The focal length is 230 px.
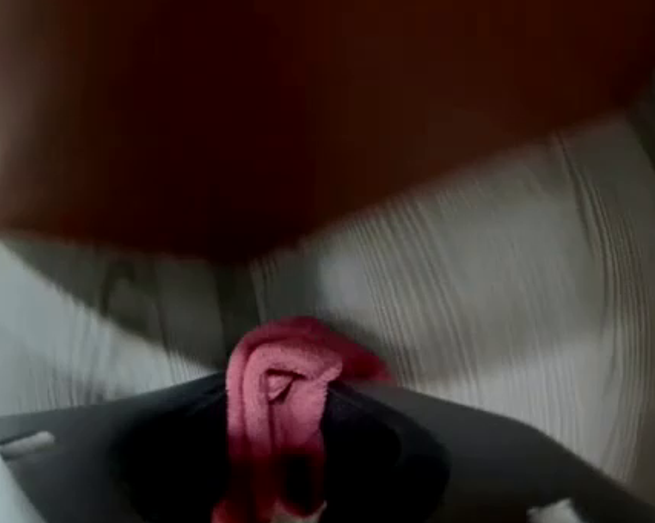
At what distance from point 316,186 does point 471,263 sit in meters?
0.077

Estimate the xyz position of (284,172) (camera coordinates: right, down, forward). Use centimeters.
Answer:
(-1.3, -2.8, 7.0)

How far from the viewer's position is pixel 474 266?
10.0cm

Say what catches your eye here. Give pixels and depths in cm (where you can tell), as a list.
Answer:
- bunched red cloth (275, 393)
- dark red panel (295, 49): 3.4 cm

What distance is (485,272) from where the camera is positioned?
98 mm

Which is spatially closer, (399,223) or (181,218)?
(181,218)

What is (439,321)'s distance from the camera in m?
0.104

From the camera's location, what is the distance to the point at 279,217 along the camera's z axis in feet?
0.317

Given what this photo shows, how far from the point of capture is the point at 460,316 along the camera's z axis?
101 mm

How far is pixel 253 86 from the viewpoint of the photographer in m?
0.038

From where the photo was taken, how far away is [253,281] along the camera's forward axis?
14.2 cm

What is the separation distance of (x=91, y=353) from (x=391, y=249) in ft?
0.431

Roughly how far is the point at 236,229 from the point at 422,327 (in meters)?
0.096

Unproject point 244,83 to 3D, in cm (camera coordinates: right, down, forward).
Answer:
(-1.5, -3.5, 3.7)

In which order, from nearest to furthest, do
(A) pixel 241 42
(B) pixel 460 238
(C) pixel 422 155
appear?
(A) pixel 241 42 < (C) pixel 422 155 < (B) pixel 460 238

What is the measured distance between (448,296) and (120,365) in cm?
13.6

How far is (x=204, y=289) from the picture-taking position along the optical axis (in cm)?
10.7

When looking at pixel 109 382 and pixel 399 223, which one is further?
pixel 399 223
